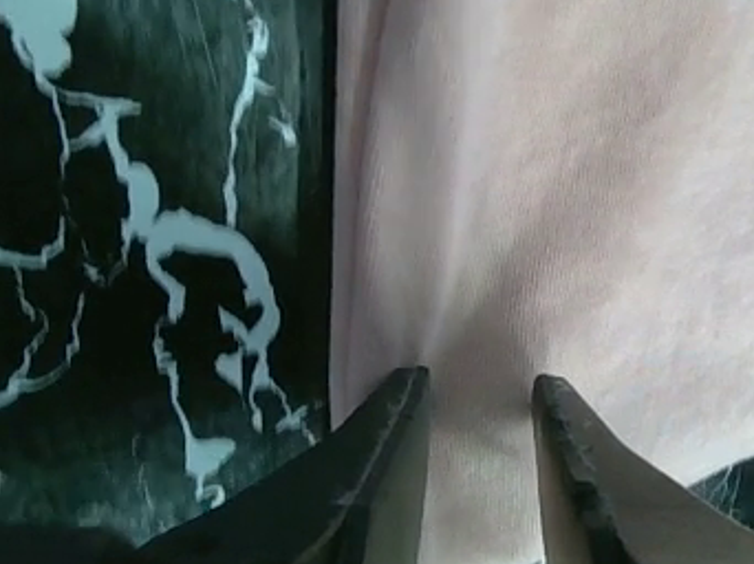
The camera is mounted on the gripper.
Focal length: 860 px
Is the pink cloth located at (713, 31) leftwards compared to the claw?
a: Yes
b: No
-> b
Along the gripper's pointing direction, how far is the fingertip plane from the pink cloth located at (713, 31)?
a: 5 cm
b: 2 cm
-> a
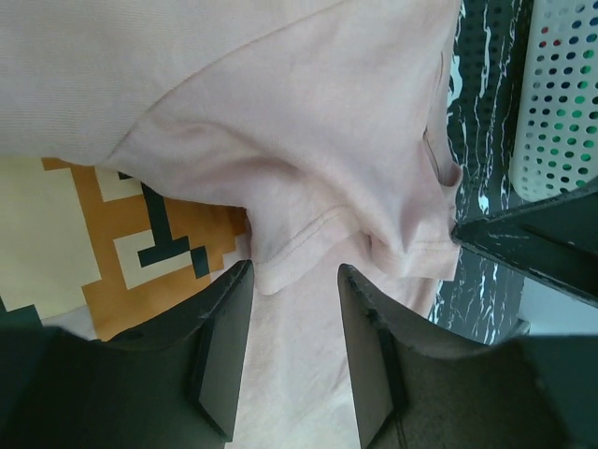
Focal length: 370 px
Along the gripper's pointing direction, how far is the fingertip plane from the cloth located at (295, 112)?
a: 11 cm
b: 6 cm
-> b
